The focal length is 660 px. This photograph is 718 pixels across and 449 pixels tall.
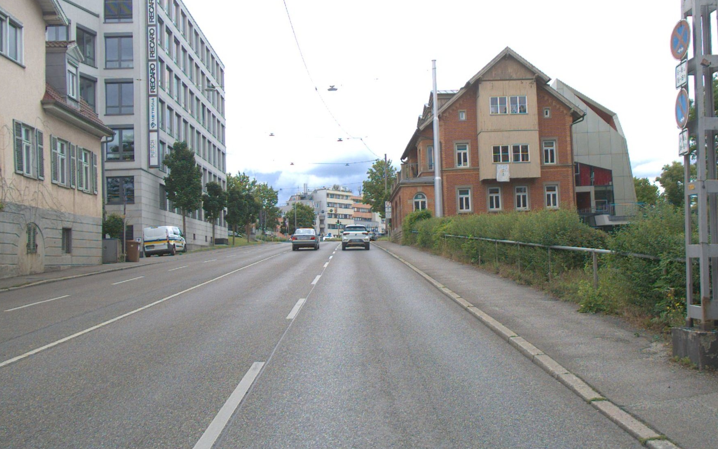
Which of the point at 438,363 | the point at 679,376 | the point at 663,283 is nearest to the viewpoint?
the point at 679,376

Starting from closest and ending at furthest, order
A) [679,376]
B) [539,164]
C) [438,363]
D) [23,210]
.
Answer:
[679,376], [438,363], [23,210], [539,164]

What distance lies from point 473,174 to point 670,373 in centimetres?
4507

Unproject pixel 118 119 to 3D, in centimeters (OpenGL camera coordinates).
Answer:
(-1836, 765, -5045)

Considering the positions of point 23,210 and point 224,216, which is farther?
point 224,216

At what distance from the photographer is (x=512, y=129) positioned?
49515 millimetres

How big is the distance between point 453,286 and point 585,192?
163ft

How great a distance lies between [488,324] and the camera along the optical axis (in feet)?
32.8

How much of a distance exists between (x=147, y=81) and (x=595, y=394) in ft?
169

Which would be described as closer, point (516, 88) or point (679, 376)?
point (679, 376)

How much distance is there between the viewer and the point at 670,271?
8.44 m

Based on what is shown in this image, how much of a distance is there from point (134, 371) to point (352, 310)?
5.29 metres

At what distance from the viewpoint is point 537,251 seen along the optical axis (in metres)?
14.8

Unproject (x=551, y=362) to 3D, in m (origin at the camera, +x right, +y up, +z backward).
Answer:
(2.09, -1.43, -7.14)

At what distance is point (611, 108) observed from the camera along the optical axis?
60.9 m

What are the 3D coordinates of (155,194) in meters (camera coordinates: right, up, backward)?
(-16.54, 2.31, -53.83)

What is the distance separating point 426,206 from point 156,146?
21595 millimetres

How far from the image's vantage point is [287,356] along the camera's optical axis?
771 cm

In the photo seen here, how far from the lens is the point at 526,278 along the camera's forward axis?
579 inches

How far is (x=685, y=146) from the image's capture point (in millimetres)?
65754

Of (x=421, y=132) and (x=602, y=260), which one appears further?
(x=421, y=132)

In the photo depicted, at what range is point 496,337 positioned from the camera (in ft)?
29.0

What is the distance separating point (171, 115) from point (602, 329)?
56254 mm
